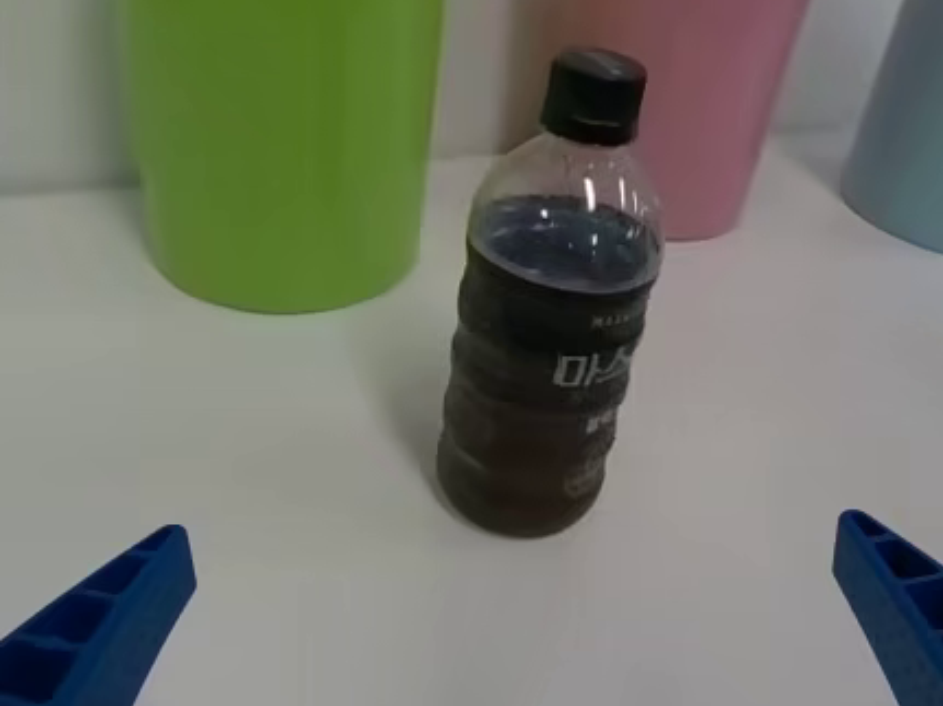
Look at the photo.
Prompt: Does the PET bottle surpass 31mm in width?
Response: Yep.

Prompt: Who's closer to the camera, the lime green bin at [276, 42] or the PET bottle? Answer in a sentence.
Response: Comparing how far the lime green bin at [276, 42] and the PET bottle are from the camera, the nearer is the PET bottle.

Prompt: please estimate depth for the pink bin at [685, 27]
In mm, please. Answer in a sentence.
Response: Relative to the camera, the pink bin at [685, 27] sits at a depth of 487mm.

